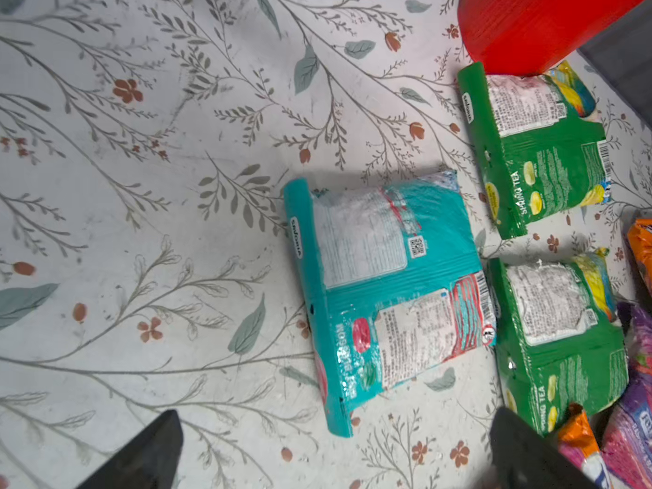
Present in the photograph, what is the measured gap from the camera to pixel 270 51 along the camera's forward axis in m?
0.221

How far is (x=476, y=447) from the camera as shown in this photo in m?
0.228

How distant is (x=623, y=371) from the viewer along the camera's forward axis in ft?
0.839

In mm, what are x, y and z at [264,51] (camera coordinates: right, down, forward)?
(-43, -125, 220)

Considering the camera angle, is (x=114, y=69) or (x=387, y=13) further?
(x=387, y=13)

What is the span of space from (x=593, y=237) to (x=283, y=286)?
1.098 ft

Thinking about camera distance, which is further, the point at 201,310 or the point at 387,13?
the point at 387,13

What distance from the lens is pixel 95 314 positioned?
0.531 ft

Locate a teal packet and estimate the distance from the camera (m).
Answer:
[391,288], 0.195 m

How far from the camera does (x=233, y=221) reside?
19.4 cm

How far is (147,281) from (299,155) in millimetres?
118

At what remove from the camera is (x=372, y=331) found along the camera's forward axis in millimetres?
186

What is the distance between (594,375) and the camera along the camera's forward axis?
0.245 meters

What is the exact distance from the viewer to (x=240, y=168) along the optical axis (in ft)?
0.659

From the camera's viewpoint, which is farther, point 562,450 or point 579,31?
point 579,31

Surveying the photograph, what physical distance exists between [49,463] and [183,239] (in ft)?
0.371

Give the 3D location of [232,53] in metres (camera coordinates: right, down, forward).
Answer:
(-0.062, -0.118, 0.211)
